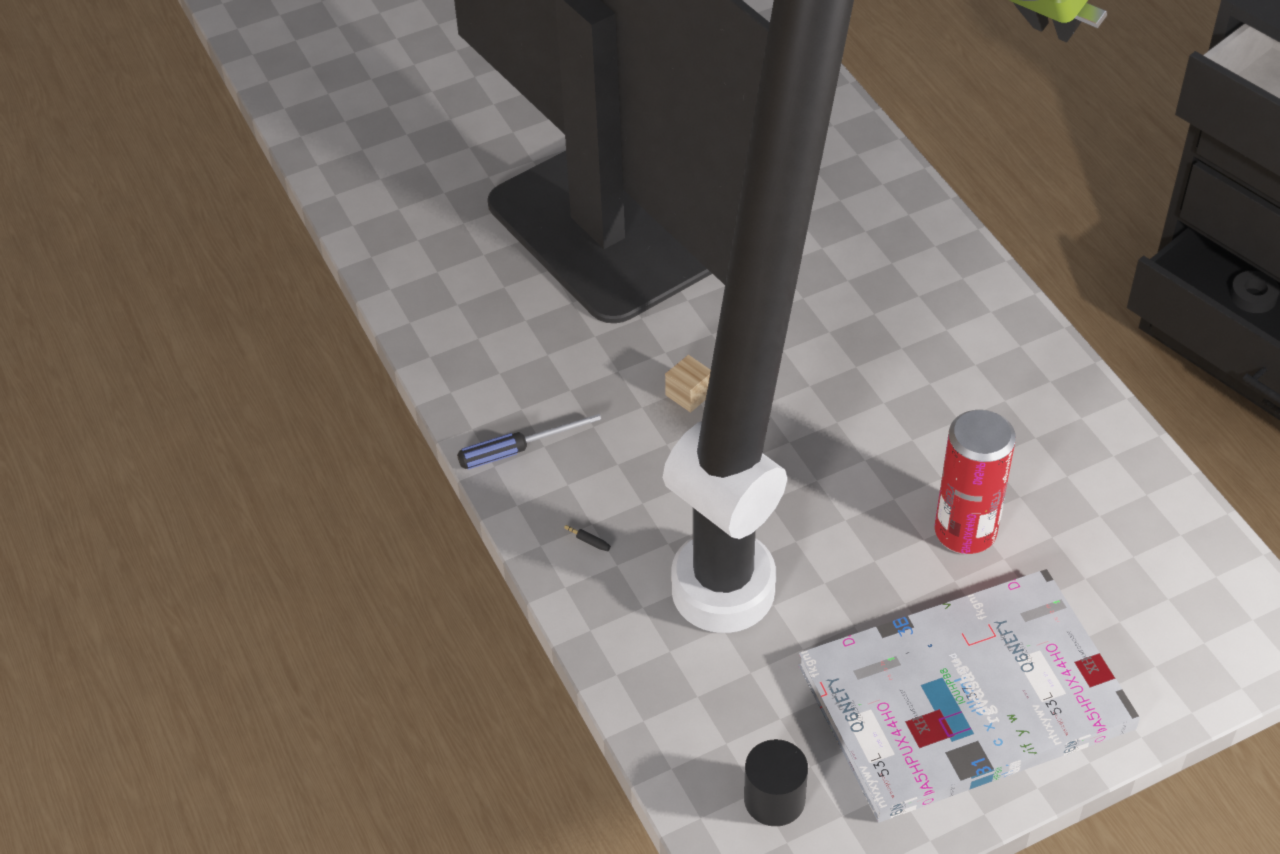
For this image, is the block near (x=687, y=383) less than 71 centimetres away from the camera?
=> Nope
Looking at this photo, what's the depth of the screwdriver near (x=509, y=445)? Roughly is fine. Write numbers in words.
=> One hundred seventy-three centimetres
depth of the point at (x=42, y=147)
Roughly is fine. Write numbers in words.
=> Three hundred twenty-seven centimetres
